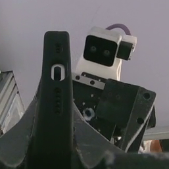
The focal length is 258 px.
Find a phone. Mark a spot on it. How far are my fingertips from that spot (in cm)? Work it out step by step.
Where the fingertips would meet: at (53, 104), depth ≈ 14.9 cm
Phone: at (57, 85), depth ≈ 10.5 cm
Ahead = object depth - fingertip depth = 10.5 - 14.9 = -4.4 cm
Right of the fingertips ≈ 0.2 cm
Down from the fingertips ≈ -1.3 cm
Distance = √(ahead² + right² + down²) = √((-4.4)² + 0.2² + (-1.3)²) = 4.6 cm
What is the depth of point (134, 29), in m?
0.728
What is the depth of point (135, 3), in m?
0.695
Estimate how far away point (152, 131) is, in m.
0.880
